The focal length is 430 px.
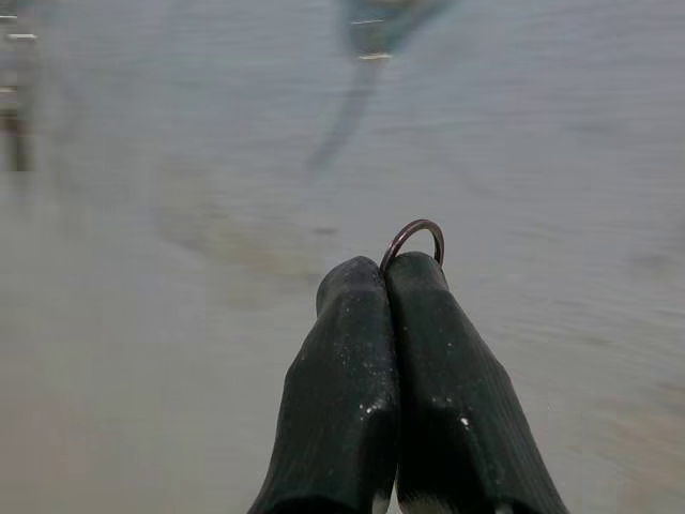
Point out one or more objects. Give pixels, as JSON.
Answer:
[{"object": "small metal key ring", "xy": [414, 237]}]

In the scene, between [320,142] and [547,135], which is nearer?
[547,135]

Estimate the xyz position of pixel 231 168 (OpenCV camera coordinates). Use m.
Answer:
(-0.057, -0.044, 0.227)

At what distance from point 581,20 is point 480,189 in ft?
0.224

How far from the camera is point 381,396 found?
58 millimetres

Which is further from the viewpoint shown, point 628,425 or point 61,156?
point 61,156

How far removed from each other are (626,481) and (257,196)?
21.9 centimetres

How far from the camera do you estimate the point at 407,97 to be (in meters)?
0.182

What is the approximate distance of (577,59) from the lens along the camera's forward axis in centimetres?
15.6

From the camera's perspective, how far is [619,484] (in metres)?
0.195

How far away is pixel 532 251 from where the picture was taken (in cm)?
18.0

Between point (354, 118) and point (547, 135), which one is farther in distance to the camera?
point (354, 118)

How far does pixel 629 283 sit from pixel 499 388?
0.465ft

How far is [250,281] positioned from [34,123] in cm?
16.9

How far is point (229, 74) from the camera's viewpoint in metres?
0.210

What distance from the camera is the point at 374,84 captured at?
186 mm

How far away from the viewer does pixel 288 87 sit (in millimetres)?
201

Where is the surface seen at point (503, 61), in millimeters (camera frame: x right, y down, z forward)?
(62, -73, 165)
